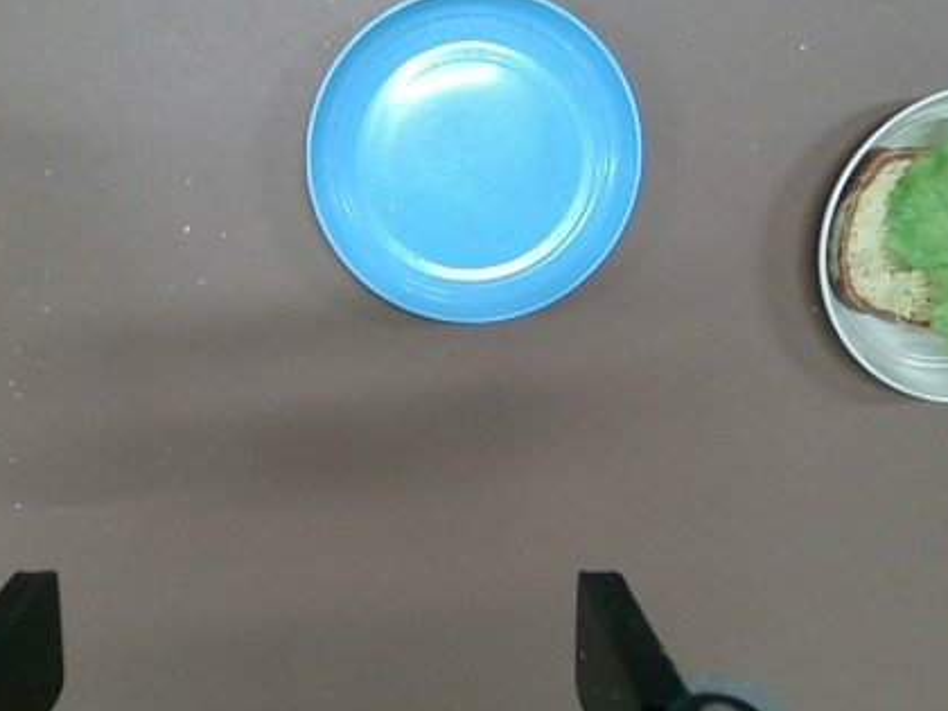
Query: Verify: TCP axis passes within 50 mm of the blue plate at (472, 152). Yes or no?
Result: No
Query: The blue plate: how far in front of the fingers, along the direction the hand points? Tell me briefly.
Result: That'd be 380 mm.
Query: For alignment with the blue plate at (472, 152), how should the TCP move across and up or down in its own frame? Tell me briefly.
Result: Move 67 mm to the right and 94 mm up.
